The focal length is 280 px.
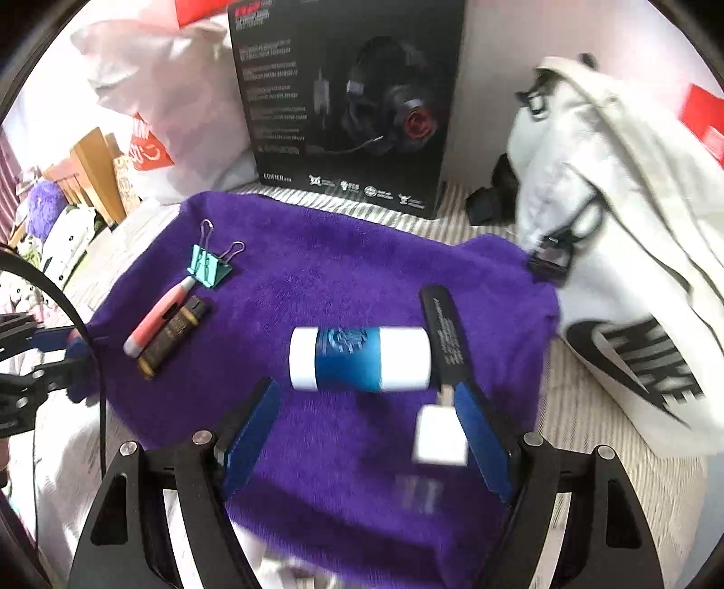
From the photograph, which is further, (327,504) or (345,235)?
(345,235)

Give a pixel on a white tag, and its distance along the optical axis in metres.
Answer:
(441,435), 0.127 metres

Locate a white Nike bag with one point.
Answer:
(634, 254)

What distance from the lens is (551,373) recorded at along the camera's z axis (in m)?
0.17

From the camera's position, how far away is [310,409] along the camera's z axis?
15.9 cm

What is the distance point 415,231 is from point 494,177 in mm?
123

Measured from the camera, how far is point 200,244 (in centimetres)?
23.1

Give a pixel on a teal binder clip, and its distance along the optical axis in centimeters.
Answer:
(209, 265), 20.2 centimeters

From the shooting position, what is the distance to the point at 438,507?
0.411 feet

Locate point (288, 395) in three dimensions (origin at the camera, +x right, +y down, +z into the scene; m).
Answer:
(-0.050, 0.054, 0.163)

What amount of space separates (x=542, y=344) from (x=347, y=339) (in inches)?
4.75

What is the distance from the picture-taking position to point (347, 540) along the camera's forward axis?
0.12 m

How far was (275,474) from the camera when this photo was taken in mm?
136

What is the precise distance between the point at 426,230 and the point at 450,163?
0.12 m

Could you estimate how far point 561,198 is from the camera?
12.6cm

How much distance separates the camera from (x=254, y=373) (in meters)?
0.17

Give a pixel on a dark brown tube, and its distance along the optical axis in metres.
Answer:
(174, 335), 0.173 metres

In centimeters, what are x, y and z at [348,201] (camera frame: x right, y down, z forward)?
(-2.0, -11.4, 27.8)

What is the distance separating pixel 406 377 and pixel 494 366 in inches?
2.76

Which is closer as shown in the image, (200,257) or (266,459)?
(266,459)

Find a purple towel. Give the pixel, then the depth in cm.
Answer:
[317, 281], 21.1 cm

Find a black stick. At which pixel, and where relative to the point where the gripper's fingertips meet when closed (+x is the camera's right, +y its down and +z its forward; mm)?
[446,335], offset (50, -19, 45)

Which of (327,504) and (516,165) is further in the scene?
(516,165)
